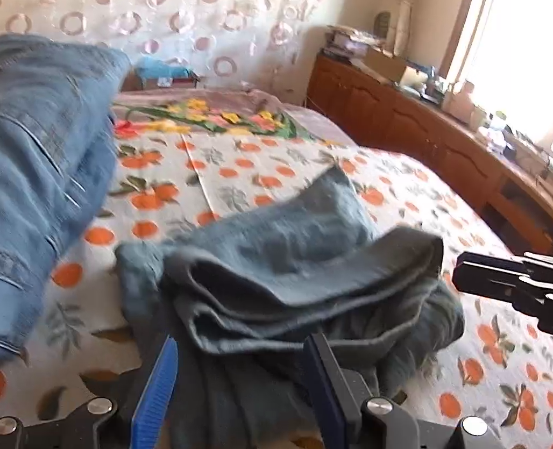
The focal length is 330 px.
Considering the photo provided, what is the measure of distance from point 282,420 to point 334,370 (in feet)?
0.253

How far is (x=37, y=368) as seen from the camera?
125mm

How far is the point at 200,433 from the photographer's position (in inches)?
5.04

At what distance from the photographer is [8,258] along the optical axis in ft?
0.319

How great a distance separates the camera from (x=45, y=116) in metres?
0.144

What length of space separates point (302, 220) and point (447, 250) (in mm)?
191

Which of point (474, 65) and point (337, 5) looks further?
point (337, 5)

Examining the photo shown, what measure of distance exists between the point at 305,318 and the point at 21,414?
157mm

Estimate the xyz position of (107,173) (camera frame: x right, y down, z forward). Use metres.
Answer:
(-0.136, -0.044, 0.245)

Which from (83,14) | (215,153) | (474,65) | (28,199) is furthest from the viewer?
(474,65)

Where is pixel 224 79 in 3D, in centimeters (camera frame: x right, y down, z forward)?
(-30.6, -93.1, 195.9)

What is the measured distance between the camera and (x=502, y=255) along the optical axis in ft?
1.263

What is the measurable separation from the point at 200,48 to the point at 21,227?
202.5 cm

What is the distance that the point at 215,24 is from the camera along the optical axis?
1.731 metres

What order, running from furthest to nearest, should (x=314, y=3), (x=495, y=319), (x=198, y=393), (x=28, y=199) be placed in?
(x=314, y=3) > (x=495, y=319) > (x=198, y=393) > (x=28, y=199)

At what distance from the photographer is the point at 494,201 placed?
1.225 metres

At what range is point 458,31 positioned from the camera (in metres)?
1.577

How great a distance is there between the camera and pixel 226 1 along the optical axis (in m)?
1.656

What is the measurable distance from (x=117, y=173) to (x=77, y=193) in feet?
0.278

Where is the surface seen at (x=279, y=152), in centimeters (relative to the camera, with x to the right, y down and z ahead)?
(0.5, -8.8, 39.9)

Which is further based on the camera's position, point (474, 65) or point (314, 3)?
point (314, 3)

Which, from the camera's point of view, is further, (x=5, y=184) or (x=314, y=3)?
(x=314, y=3)

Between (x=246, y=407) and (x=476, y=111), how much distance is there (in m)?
1.879
